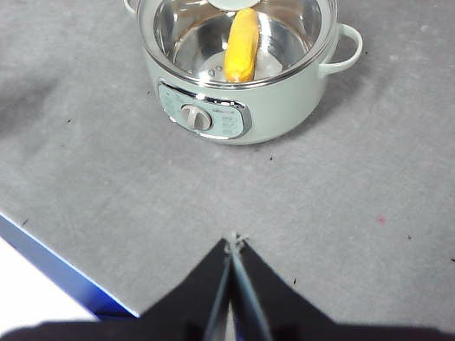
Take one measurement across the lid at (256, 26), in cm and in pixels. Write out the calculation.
True span: about 23.4 cm
Edge pixels: (139, 26), (334, 26)
Span in pixels = 334 - 139 = 195 px
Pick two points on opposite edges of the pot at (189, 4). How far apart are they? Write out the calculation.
True span: about 23.3 cm
Edge pixels: (151, 77), (336, 10)
Span in pixels = sqrt((336 - 151)^2 + (77 - 10)^2) = 197 px
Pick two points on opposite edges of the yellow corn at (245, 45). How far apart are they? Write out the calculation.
True span: about 3.7 cm
Edge pixels: (228, 43), (256, 47)
Span in pixels = sqrt((256 - 228)^2 + (47 - 43)^2) = 28 px
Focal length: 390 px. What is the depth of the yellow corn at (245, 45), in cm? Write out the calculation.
Depth = focal length * true span / span in pixels = 390 * 3.7 / 28 = 51.5 cm
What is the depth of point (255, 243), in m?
0.480
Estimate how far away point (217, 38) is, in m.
0.580
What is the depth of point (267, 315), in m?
0.082
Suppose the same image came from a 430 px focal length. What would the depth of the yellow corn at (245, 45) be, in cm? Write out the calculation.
Depth = focal length * true span / span in pixels = 430 * 3.7 / 28 = 56.8 cm
